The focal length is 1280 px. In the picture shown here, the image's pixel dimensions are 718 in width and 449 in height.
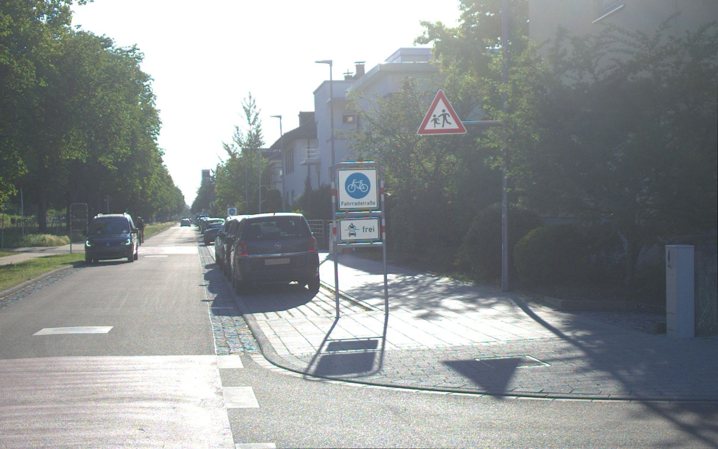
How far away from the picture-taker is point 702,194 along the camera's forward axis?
18593mm

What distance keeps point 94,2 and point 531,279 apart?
33706 mm

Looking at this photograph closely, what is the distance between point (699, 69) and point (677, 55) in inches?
17.1

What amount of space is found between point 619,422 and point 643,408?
2.74ft

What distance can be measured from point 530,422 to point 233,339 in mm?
8001

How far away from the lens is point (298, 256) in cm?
2559

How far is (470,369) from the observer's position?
12.4 meters

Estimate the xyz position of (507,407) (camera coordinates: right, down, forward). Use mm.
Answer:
(1219, 1499, 10328)

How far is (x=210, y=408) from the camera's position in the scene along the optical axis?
1021 centimetres

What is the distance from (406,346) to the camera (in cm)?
1487

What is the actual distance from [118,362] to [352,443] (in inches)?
237

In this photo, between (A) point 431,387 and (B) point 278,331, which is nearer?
(A) point 431,387

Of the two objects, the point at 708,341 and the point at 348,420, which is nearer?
the point at 348,420

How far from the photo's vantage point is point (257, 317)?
20.5m

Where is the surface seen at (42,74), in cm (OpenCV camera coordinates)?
(-1102, -505, 4489)

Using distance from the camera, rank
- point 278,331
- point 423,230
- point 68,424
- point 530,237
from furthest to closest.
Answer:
1. point 423,230
2. point 530,237
3. point 278,331
4. point 68,424

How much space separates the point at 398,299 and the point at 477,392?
424 inches

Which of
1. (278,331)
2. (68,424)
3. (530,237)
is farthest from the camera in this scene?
(530,237)

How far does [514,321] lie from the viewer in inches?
684

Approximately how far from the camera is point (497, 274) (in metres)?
25.0

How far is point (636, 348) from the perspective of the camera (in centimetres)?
1340

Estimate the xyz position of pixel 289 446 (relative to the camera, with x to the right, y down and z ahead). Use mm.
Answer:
(-445, 1486, 8473)
